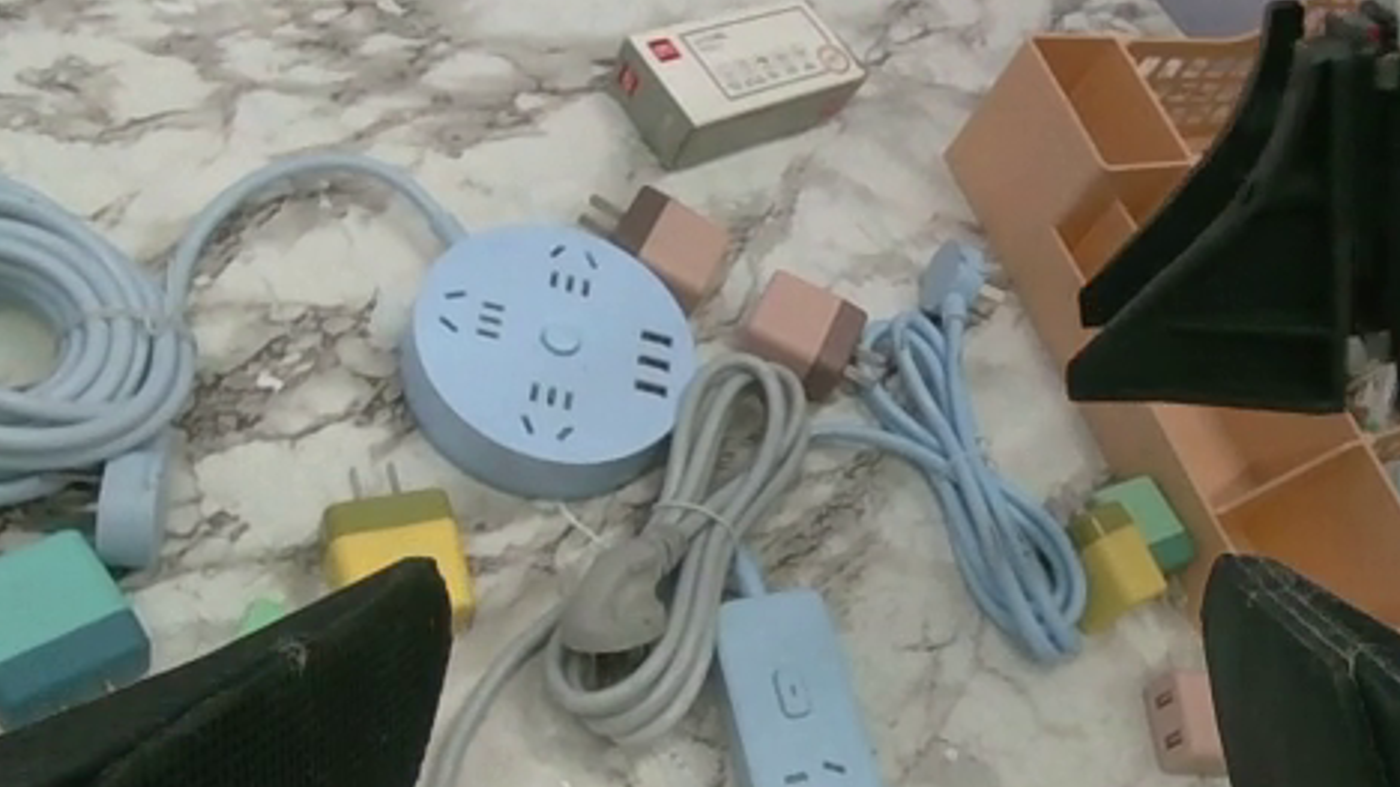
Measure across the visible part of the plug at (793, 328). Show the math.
True size ~ 4.8 cm
Edges: (753, 303), (850, 363)
Size in the image = sqrt((850 - 753)**2 + (363 - 303)**2) = 114 px
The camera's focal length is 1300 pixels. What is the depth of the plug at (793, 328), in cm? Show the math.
Distance = focal length * true size / size in the image = 1300 * 4.8 / 114 = 54.7 cm
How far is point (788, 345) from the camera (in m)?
0.547
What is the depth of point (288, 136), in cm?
51.7
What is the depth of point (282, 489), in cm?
44.4
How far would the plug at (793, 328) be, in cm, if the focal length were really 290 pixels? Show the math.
Distance = focal length * true size / size in the image = 290 * 4.8 / 114 = 12.2 cm
